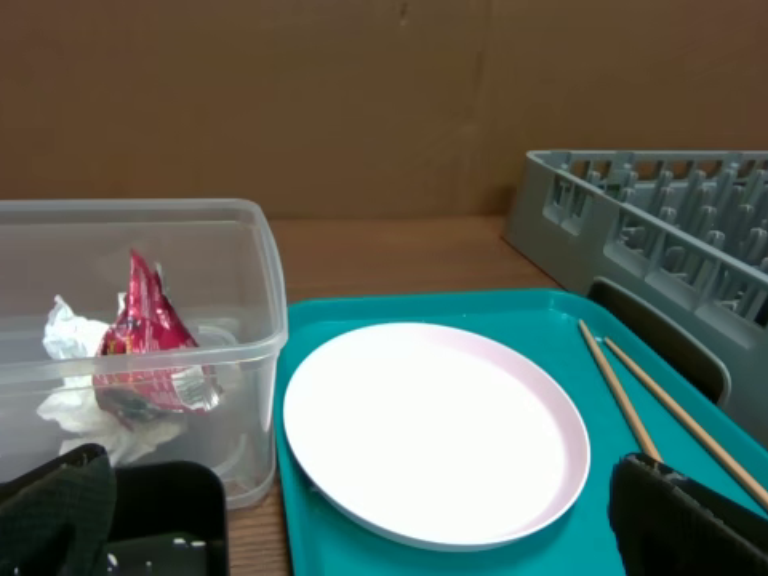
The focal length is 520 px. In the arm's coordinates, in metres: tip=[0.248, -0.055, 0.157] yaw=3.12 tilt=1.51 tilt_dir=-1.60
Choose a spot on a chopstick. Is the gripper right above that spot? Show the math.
Chopstick: pixel (732, 464)
Where the gripper would land: below the picture
Offset right in the picture ≈ 0.251 m
Offset up in the picture ≈ 0.164 m
Picture right, in the arm's axes = (cos(yaw), sin(yaw)) = (cos(3.12), sin(3.12)) = (-1.000, 0.022)
Picture up, in the arm's axes = (-sin(yaw), cos(yaw)) = (-0.022, -1.000)
Move = offset right × picture right + offset up × picture up = 0.251 × (-1.000, 0.022) + 0.164 × (-0.022, -1.000) = (-0.255, -0.158) m
New position = tip + move = (0.248, -0.055) + (-0.255, -0.158) = (-0.007, -0.213) m
Distance to move = √((-0.255)² + (-0.158)²) = 0.300 m
Lined up (within 0.02 m)? 0.300 ≥ 0.02, so no
